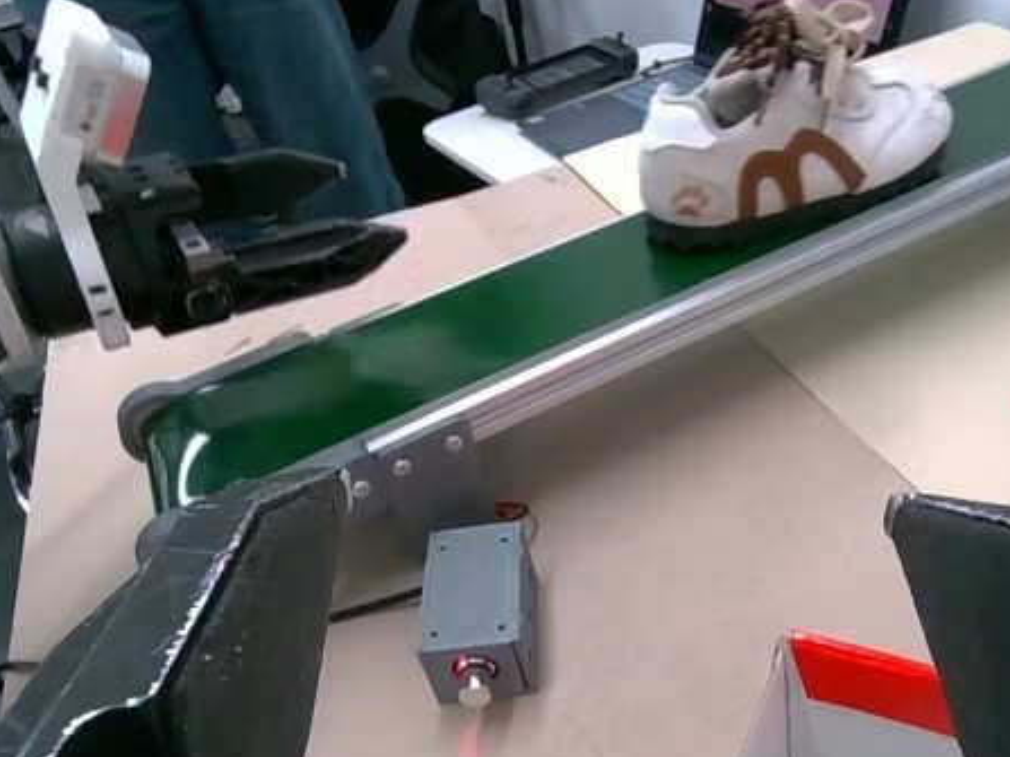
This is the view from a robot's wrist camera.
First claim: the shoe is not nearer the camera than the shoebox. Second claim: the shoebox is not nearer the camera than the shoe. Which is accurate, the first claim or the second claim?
the first claim
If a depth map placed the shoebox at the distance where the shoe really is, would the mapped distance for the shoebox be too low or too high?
too high
